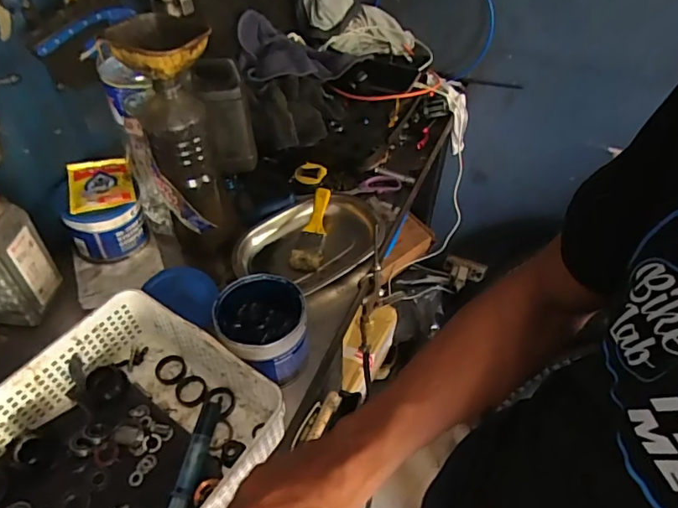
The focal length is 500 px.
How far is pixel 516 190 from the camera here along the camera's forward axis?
3.787 feet

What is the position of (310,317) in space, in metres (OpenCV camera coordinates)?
(-0.037, 0.084, 0.675)

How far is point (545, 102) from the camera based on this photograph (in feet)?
3.344

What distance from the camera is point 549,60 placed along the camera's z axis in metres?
0.976

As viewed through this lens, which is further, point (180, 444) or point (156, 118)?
point (156, 118)

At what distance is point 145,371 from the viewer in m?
0.605

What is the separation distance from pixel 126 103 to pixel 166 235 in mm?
233

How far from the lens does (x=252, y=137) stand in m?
0.815

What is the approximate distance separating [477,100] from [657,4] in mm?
354

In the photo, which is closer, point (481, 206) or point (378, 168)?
point (378, 168)

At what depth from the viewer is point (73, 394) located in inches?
22.62

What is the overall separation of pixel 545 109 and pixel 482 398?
2.639 feet

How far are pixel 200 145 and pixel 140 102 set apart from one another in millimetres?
84

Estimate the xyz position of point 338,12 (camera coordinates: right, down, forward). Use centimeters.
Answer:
(0.0, -48.5, 99.0)

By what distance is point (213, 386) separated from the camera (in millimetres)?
585

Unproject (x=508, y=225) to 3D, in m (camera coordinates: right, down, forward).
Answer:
(0.417, -0.072, 1.208)

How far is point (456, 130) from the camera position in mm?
983

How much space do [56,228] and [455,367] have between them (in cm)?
57.7

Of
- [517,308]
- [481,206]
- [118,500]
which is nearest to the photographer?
[517,308]

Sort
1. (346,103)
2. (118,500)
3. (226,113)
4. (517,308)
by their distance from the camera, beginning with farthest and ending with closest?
(346,103), (226,113), (118,500), (517,308)

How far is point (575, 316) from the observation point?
430 mm

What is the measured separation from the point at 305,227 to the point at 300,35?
17.04 inches

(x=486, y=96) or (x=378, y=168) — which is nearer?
(x=378, y=168)
